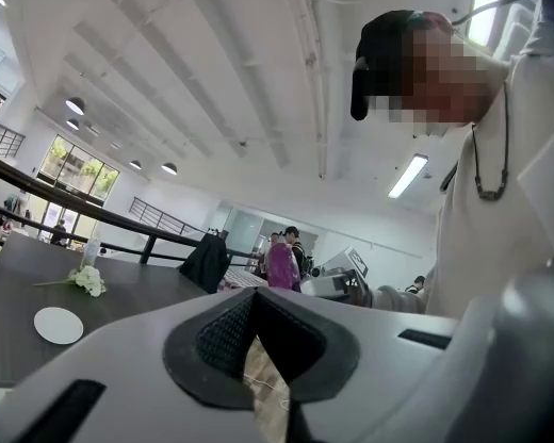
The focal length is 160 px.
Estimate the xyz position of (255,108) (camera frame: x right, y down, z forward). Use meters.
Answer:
(-0.350, -2.027, 2.455)

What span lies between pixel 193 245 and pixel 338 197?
3.285 meters

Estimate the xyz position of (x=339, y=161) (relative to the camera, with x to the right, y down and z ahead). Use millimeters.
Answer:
(1354, -1262, 3231)

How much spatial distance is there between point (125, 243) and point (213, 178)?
162.71 inches

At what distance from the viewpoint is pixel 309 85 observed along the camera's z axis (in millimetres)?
1668

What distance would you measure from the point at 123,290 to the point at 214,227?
451.2 centimetres

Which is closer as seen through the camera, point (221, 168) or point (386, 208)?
point (386, 208)

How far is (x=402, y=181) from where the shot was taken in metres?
2.127

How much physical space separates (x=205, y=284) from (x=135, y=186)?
23.908 feet

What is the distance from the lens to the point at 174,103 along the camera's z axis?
2.874m

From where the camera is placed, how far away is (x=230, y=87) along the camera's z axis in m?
2.312

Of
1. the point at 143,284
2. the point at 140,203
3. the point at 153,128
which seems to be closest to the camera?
the point at 143,284

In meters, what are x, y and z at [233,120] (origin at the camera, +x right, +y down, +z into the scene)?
(-0.952, -2.314, 3.187)

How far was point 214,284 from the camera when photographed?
1407 mm

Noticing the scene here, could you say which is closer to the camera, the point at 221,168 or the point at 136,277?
the point at 136,277

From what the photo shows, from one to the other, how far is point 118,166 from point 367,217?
895.2 centimetres

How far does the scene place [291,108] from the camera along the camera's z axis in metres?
2.435

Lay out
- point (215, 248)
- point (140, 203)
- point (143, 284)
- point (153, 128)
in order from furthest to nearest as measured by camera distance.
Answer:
point (140, 203) → point (153, 128) → point (215, 248) → point (143, 284)

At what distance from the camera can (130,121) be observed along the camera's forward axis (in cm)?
325.2

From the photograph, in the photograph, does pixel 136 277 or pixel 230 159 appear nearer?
pixel 136 277

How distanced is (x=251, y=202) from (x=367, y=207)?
9.443ft

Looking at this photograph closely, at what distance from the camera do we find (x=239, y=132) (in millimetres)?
3545

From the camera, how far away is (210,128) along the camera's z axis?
3.565 m
